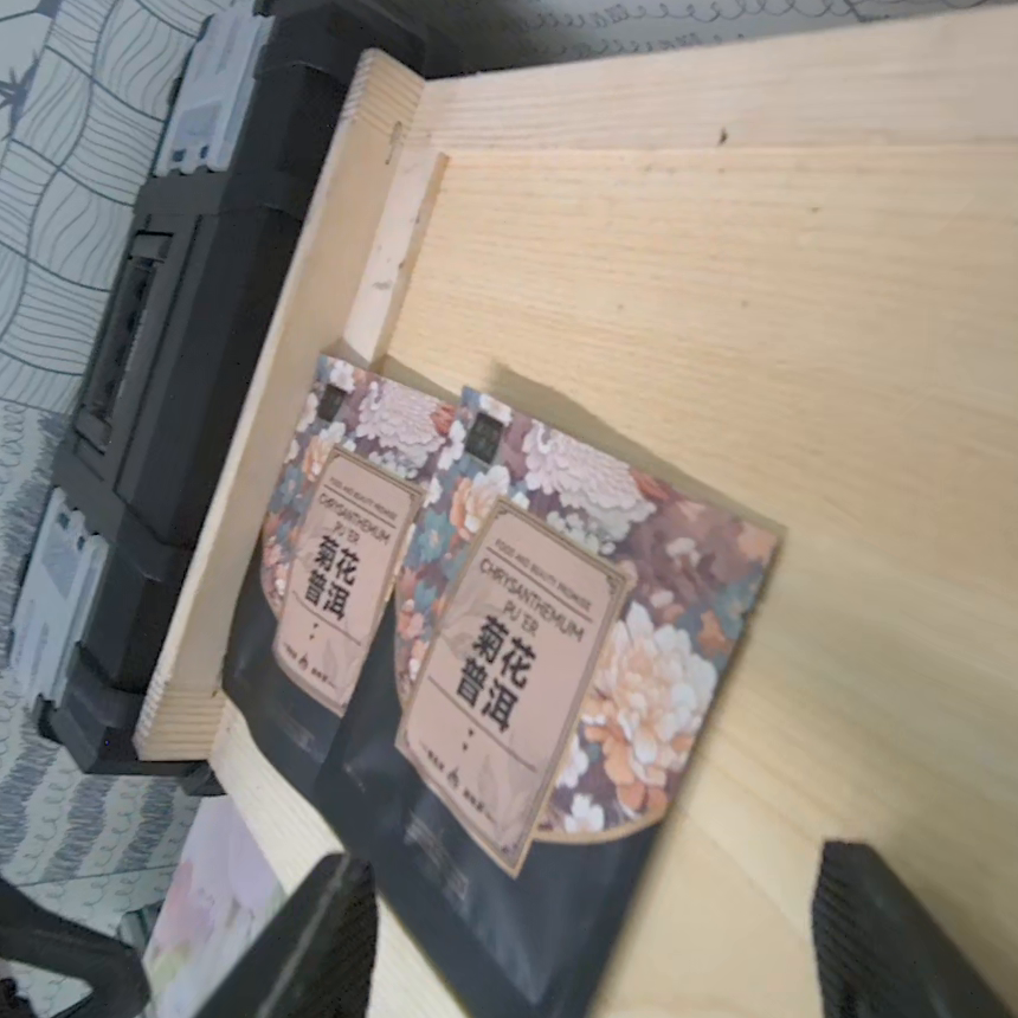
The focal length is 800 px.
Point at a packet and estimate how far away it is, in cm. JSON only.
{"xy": [577, 587], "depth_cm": 13.6}
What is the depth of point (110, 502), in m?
0.413
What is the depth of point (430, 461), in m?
0.175
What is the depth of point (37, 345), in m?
0.534
